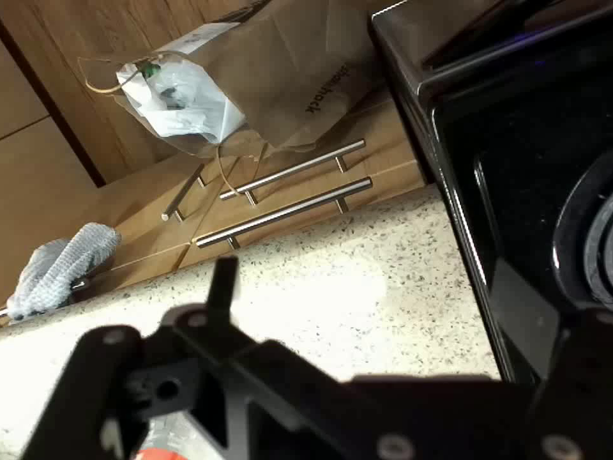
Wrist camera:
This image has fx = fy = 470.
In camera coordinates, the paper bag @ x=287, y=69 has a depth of 70 centimeters.
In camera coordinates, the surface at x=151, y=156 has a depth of 130 centimeters.
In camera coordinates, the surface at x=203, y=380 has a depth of 12 centimeters.
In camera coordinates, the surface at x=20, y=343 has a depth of 50 centimeters.
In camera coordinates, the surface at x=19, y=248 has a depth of 95 centimeters.
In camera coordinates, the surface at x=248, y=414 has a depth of 10 centimeters.
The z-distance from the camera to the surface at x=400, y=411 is 8 centimeters.
